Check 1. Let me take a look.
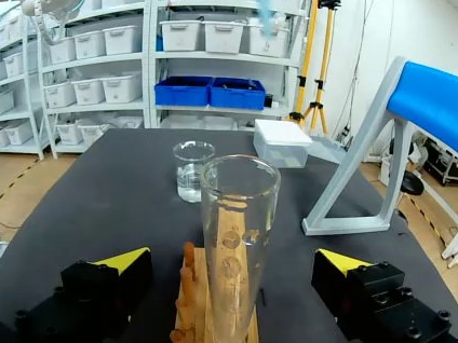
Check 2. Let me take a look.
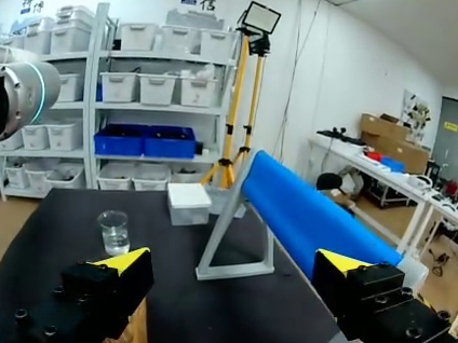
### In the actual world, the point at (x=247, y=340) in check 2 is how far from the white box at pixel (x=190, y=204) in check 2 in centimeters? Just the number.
36.2

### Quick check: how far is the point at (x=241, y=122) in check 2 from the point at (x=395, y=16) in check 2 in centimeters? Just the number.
255.7

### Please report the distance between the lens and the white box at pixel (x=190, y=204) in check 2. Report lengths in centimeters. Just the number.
57.4

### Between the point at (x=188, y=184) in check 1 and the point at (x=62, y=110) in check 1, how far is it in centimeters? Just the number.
206.2

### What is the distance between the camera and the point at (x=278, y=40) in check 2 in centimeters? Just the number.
224.6

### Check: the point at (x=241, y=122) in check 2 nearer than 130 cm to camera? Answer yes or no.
No.

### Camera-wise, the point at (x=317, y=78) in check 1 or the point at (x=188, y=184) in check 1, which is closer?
point at (x=188, y=184) in check 1

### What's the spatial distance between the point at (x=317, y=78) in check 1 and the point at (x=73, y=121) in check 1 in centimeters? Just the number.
252.4

